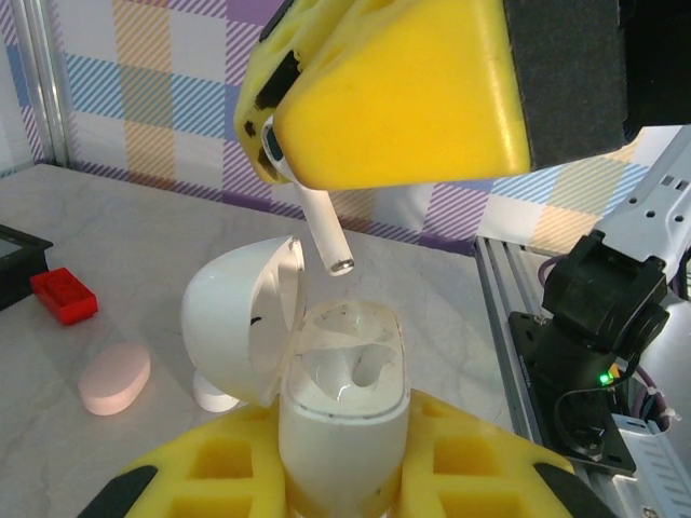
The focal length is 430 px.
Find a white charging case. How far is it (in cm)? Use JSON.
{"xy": [343, 416], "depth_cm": 5.6}
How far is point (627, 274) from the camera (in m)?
0.336
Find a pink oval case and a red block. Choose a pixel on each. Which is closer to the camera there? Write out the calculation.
Pink oval case: at (113, 378), depth ~ 31.8 cm
Red block: at (63, 295), depth ~ 38.9 cm
Compare the depths: 31.8 < 38.9
Closer: pink oval case
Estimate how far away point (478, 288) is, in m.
0.561
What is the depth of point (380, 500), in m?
0.062
